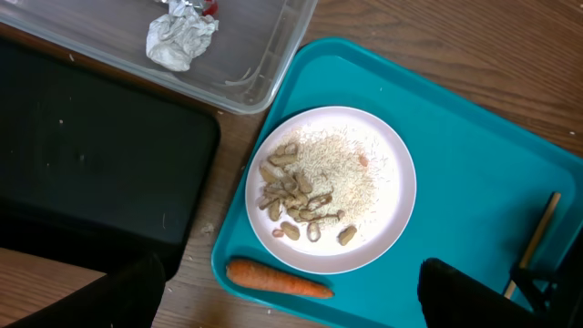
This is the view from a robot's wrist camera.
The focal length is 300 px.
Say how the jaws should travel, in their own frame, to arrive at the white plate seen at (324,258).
right: 1.5 inches, down: 6.9 inches and forward: 7.4 inches
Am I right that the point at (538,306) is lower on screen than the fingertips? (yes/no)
yes
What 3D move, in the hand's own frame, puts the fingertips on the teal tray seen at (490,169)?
right: 9.4 inches, down: 3.5 inches and forward: 9.6 inches
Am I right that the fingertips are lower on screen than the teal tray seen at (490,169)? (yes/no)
yes
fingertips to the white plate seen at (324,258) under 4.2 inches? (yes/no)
no
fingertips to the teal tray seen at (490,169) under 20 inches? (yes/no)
yes
